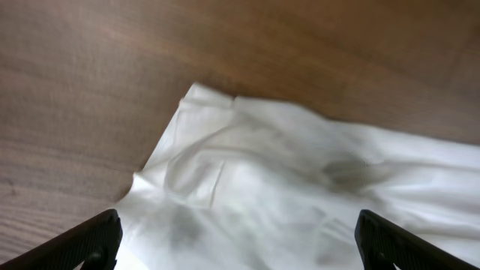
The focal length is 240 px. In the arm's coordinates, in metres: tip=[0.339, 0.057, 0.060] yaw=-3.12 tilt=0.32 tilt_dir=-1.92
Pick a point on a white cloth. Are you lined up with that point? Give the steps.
White cloth: pixel (257, 182)
Going straight down, the gripper lands at: (226, 168)
Gap right in the image ≈ 0.022 m
Gap up in the image ≈ -0.010 m
Image right, in the arm's axes = (cos(yaw), sin(yaw)) = (cos(-3.12), sin(-3.12)) = (-1.000, -0.022)
Image up, in the arm's axes = (-sin(yaw), cos(yaw)) = (0.022, -1.000)
Move = gap right × image right + gap up × image up = 0.022 × (-1.000, -0.022) + (-0.010) × (0.022, -1.000) = (-0.022, 0.010) m
New position = tip + move = (0.339, 0.057) + (-0.022, 0.010) = (0.317, 0.067) m
Distance to move = √((-0.022)² + 0.010²) = 0.024 m
Lined up (within 0.02 m)? 0.024 ≥ 0.02, so no
